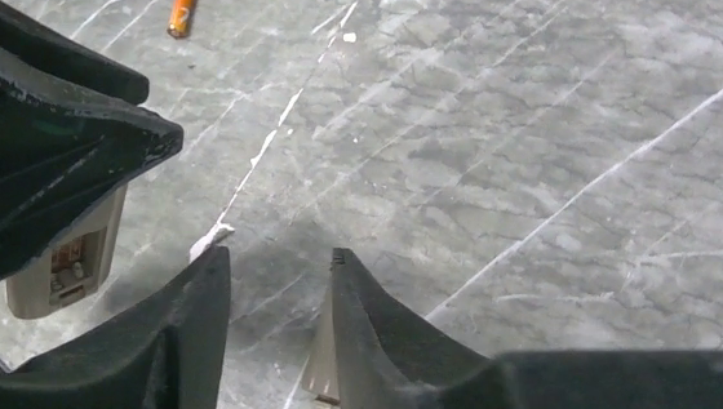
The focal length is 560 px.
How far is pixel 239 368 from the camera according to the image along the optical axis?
26.8cm

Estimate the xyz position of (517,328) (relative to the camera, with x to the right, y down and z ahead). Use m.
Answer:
(0.065, 0.052, 0.247)

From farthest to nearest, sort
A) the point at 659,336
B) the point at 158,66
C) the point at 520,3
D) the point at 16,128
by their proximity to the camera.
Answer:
the point at 158,66
the point at 520,3
the point at 659,336
the point at 16,128

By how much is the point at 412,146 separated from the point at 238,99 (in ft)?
0.340

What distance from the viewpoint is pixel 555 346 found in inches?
9.51

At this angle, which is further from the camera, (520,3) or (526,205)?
(520,3)

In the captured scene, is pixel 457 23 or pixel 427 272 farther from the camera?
pixel 457 23

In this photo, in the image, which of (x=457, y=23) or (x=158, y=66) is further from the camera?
(x=158, y=66)

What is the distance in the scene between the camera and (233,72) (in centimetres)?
31.5

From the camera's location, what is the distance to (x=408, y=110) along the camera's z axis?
0.933ft

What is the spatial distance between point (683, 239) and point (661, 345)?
44mm

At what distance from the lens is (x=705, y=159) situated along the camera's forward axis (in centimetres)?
24.8

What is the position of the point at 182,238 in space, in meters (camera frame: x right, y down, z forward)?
(-0.097, 0.018, 0.294)

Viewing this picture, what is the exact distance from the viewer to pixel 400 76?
0.290 metres

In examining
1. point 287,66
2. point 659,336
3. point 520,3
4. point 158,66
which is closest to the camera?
point 659,336

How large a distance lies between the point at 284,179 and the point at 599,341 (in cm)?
16.0

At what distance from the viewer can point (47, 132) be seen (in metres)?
0.146

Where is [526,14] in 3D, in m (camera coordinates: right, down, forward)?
(0.081, -0.094, 0.284)

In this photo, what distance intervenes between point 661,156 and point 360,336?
0.700 feet

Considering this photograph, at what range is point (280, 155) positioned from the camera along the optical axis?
294 mm

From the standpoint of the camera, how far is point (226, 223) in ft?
0.953

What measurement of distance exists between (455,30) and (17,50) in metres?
0.207

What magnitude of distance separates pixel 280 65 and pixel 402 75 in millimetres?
69
